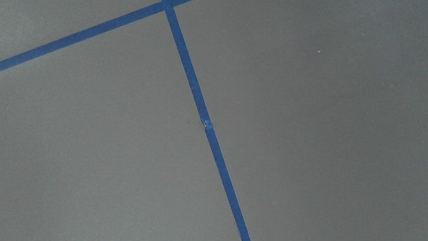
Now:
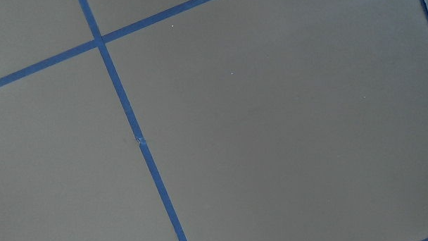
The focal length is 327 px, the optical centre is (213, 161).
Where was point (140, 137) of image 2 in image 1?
[206, 120]
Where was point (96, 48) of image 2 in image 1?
[163, 13]
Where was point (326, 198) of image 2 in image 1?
[412, 203]
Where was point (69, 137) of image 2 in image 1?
[127, 114]
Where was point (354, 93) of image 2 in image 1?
out of view
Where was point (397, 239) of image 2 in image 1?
out of view
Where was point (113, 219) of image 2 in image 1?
[171, 208]
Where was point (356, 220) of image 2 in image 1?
out of view
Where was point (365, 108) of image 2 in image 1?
out of view
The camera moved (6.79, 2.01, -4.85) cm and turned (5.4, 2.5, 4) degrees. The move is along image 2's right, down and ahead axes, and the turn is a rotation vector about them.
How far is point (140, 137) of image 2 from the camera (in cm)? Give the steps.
In image 1: (206, 120)
Lens distortion: small
With the camera's turn undone = (206, 120) rotated by (-5.4, -2.5, -4) degrees = (190, 152)
Parallax in x = 190 − 140 = 50 px
Pixels from centre = 190 − 213 = -23 px
Depth = (focal length × move right − pixels from centre × move ahead) / parallax = (327 × 6.79 − (-23) × (-4.85)) / 50 = (2220.33 − 111.55) / 50 = 2108.78 / 50 = 42.2 cm
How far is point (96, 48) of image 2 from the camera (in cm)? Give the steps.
In image 1: (163, 13)
Lens distortion: small
With the camera's turn undone = (163, 13) rotated by (-5.4, -2.5, -4) degrees = (141, 52)
Parallax in x = 141 − 96 = 45 px
Pixels from centre = 141 − 213 = -72 px
Depth = (focal length × move right − pixels from centre × move ahead) / parallax = (327 × 6.79 − (-72) × (-4.85)) / 45 = (2220.33 − 349.2) / 45 = 1871.13 / 45 = 41.6 cm
